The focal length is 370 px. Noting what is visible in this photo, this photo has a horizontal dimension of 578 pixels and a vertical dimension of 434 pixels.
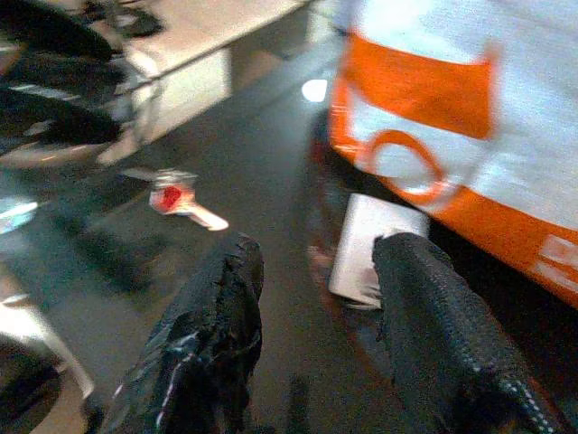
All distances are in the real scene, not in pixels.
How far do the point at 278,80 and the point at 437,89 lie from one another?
0.19m

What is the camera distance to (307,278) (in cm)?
22.8

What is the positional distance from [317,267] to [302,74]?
0.21m

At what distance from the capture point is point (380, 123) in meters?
0.24

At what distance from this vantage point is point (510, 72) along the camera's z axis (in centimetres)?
16.7

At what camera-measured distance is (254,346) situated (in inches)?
2.84

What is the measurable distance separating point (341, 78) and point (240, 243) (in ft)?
0.71

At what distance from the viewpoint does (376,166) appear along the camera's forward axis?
10.09 inches

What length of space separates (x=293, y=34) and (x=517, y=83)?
0.75 meters

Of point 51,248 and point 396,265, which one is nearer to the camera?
point 396,265

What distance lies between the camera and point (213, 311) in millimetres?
65

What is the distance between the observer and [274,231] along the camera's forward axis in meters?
0.25

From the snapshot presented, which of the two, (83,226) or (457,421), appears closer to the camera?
(457,421)

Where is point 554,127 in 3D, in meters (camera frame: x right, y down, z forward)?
(0.121, -0.039, 0.165)

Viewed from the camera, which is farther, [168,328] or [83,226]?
[83,226]

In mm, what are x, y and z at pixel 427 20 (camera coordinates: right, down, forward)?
(71, -99, 186)

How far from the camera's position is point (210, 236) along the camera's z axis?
23.9 cm
